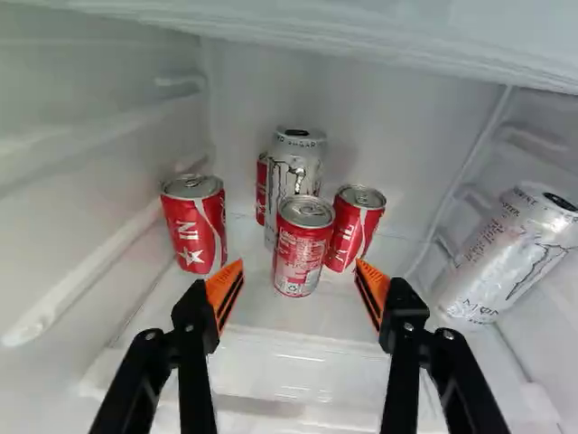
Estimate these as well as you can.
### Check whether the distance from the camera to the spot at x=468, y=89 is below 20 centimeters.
no

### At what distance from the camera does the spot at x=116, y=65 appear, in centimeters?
It's roughly 14.9 centimeters from the lens.

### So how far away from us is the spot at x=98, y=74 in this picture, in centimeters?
Depth: 13.7 centimeters.

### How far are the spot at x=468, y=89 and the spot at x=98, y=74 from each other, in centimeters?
About 36.9 centimeters, straight-line.

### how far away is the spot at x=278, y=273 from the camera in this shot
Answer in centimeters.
22.5 centimeters, roughly.

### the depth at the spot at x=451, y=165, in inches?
Depth: 12.3 inches.

